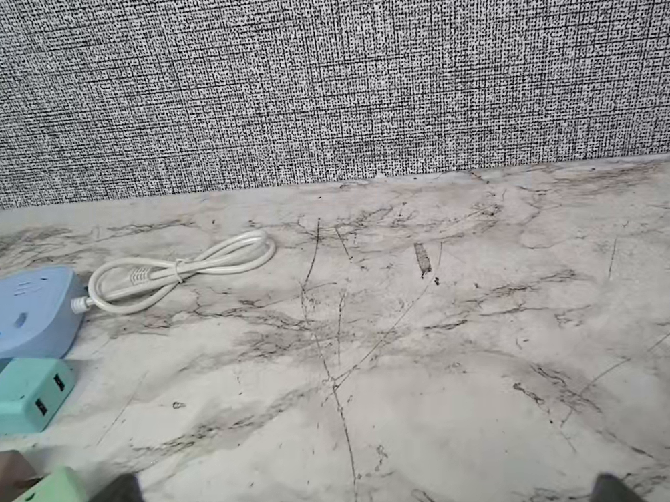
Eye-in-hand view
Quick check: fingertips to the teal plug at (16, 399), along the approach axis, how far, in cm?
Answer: 14.3 cm
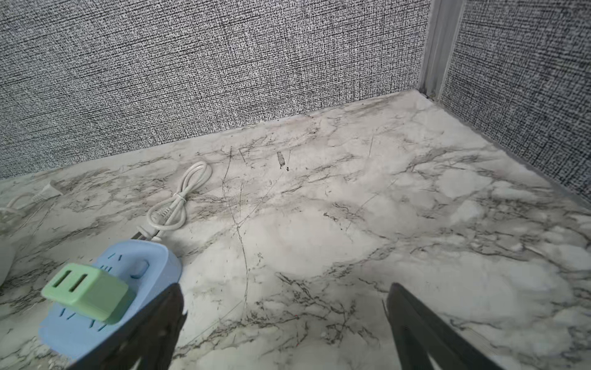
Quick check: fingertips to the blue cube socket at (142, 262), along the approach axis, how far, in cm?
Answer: 9.4 cm
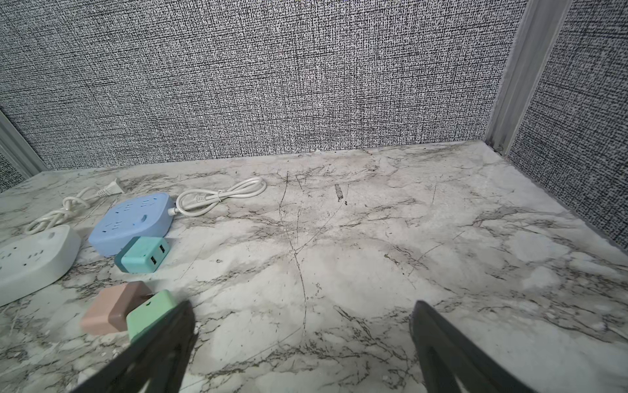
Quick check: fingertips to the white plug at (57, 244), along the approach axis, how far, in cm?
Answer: 18.1 cm
